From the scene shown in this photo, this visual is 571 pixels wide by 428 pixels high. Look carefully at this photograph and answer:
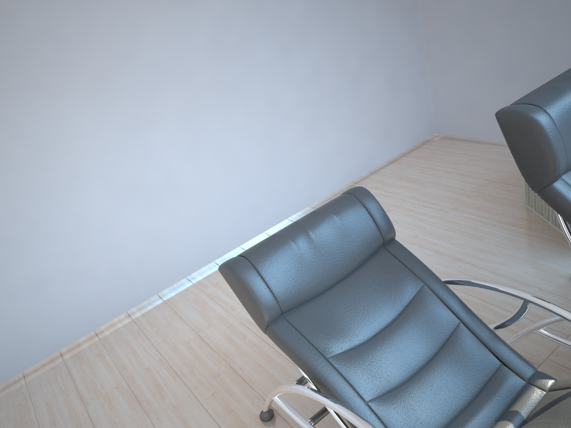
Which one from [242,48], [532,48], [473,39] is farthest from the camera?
[473,39]

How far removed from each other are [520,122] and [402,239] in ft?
6.08

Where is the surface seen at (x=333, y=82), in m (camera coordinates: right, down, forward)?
(0.40, -1.10, 4.11)

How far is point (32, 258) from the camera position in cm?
309

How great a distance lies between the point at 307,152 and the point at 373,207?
2067 millimetres

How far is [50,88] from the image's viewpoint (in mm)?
2934

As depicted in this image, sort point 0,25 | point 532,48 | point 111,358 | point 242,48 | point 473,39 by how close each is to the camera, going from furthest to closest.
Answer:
point 473,39 > point 532,48 > point 242,48 > point 111,358 > point 0,25

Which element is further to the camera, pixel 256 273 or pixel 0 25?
pixel 0 25

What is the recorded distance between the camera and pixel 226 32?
137 inches

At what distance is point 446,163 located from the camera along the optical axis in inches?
174

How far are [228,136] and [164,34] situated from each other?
83 centimetres

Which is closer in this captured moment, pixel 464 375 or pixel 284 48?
pixel 464 375

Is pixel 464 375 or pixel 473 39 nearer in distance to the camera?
pixel 464 375

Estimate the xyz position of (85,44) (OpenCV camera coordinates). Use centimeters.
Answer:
(-121, -102, 299)

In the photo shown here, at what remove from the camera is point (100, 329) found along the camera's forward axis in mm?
3452

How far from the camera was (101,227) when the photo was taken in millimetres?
3295

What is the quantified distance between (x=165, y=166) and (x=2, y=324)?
56.1 inches

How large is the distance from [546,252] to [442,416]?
168 cm

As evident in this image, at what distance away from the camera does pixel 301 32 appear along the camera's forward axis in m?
3.83

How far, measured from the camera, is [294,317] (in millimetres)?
1903

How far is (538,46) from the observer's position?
12.4 feet

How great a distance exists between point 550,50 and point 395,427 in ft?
10.7

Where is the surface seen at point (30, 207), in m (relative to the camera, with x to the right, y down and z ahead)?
(-1.56, -0.04, 3.02)
